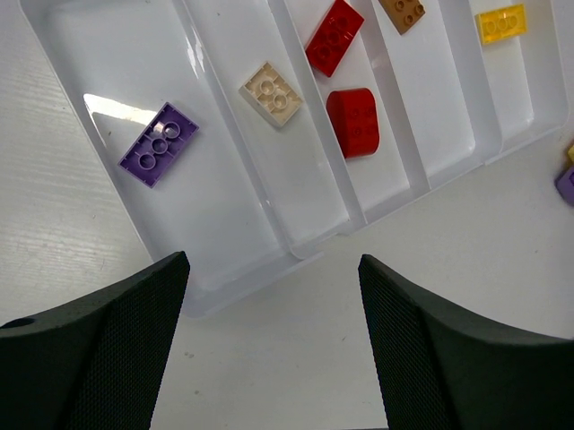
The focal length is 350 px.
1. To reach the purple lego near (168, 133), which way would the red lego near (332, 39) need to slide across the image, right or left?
left
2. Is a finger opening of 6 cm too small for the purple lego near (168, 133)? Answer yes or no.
no
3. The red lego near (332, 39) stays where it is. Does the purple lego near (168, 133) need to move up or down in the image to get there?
up
